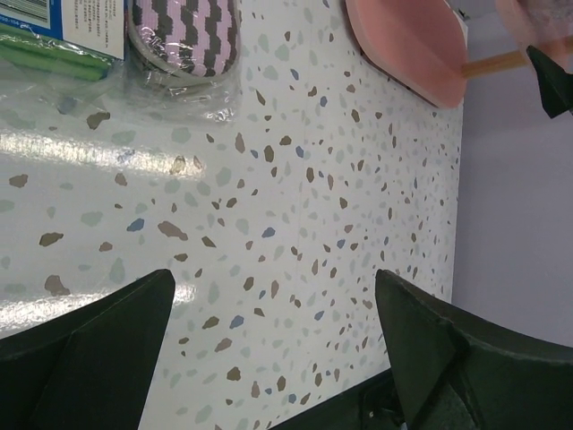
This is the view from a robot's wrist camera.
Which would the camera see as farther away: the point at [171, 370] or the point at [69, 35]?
the point at [171, 370]

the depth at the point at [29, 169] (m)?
0.240 m

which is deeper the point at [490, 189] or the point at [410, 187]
the point at [490, 189]

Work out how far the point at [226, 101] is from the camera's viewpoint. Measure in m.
0.349 m

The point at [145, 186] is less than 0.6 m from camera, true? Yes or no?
yes

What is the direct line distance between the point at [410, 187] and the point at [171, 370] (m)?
0.488 m

